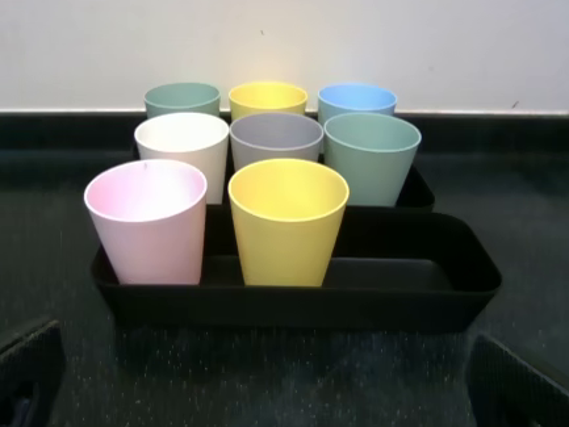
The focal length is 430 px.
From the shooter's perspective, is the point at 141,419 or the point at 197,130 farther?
the point at 197,130

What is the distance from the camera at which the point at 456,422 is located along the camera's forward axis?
0.798 feet

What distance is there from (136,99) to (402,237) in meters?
0.341

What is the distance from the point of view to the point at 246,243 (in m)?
0.273

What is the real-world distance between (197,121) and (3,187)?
9.28 inches

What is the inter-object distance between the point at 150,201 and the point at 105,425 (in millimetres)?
148

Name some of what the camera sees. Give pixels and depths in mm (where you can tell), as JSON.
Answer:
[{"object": "tray", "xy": [285, 308], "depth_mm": 270}, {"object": "pink cup", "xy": [147, 222], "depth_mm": 241}, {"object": "yellow cup", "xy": [287, 220]}]

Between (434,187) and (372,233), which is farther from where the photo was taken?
(434,187)

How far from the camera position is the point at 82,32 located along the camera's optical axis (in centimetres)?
44.7

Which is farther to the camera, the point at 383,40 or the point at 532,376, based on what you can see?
the point at 383,40

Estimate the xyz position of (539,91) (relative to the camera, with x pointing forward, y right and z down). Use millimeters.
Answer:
(489, 274, -132)

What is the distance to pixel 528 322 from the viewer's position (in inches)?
12.17

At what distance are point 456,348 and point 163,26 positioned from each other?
0.408m

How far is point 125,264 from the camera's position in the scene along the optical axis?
26.7cm

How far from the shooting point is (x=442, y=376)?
26.8 centimetres

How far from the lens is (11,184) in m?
0.435

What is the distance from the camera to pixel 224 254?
1.138 feet

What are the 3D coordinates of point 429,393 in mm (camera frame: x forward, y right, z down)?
(257, 84, 106)
